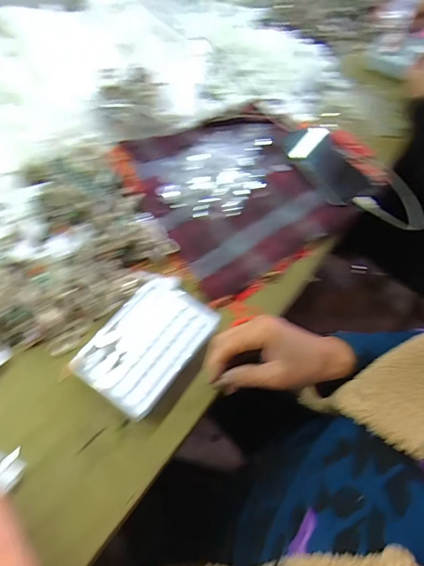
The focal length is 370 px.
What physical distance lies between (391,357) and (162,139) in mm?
440

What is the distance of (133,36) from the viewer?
0.713 meters

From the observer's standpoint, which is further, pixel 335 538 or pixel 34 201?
pixel 34 201

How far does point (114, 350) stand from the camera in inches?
15.53

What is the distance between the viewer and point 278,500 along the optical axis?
15.57 inches

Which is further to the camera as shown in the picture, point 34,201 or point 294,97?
point 294,97

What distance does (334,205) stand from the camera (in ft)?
1.728

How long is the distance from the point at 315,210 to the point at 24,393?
42.8cm

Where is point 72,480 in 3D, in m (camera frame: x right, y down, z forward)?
(-0.129, 0.183, 0.345)

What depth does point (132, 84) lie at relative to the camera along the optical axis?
63.2 centimetres

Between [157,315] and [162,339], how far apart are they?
0.098ft

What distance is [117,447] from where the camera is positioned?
14.36 inches

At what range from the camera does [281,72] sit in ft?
2.327

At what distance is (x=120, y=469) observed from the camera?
1.156 ft

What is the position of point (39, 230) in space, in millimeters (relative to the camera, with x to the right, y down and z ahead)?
(-217, -66, 469)

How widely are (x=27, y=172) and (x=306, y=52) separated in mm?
580

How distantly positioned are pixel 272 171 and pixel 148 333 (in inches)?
12.56

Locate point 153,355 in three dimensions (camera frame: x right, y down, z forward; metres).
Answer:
(-0.061, 0.076, 0.393)

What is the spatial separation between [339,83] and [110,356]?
2.239 ft

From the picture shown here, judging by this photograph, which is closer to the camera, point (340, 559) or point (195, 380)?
point (340, 559)

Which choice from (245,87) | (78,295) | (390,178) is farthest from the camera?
(245,87)

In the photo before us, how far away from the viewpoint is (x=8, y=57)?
2.038 ft

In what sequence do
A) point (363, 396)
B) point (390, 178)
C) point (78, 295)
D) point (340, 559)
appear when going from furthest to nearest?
1. point (390, 178)
2. point (78, 295)
3. point (363, 396)
4. point (340, 559)
